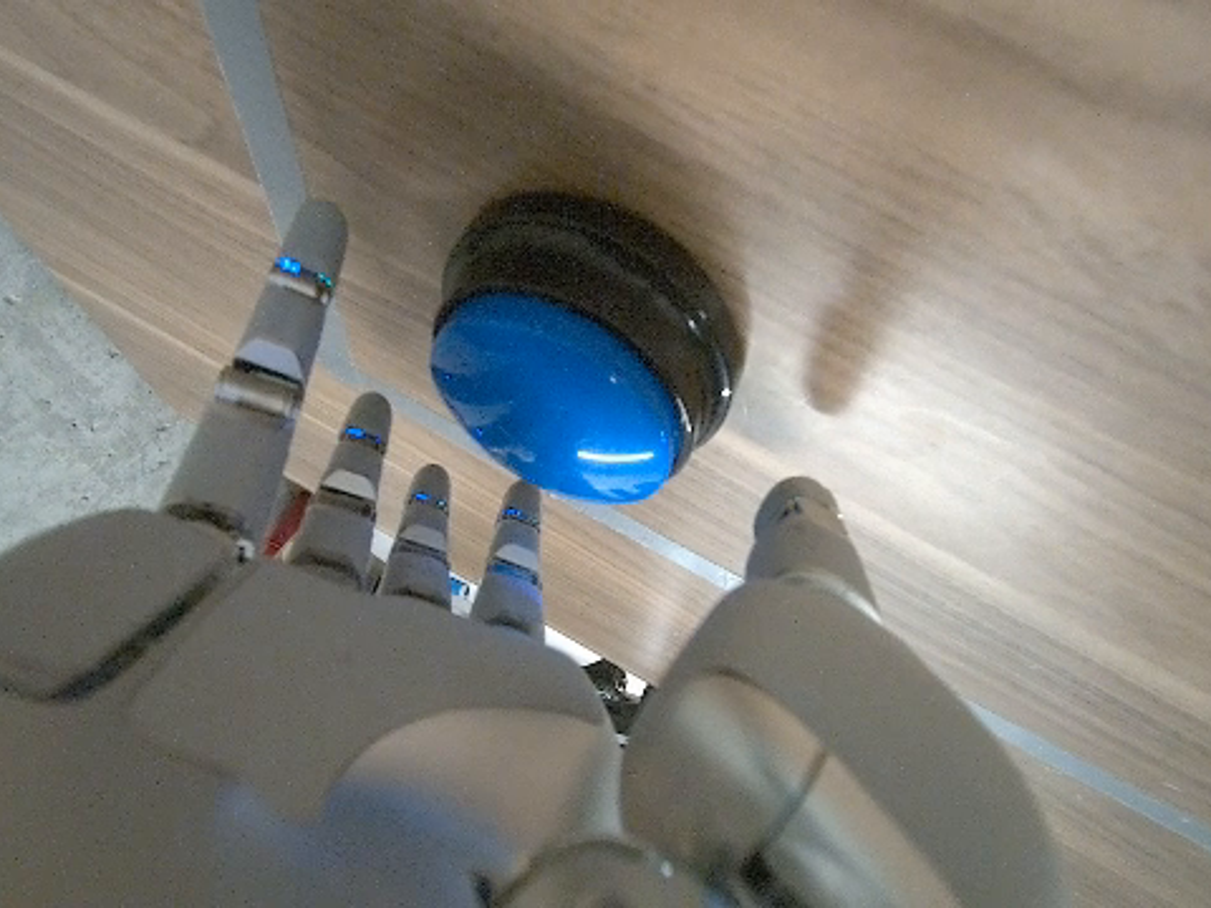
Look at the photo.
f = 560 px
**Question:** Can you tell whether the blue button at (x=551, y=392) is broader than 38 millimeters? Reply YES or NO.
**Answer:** YES

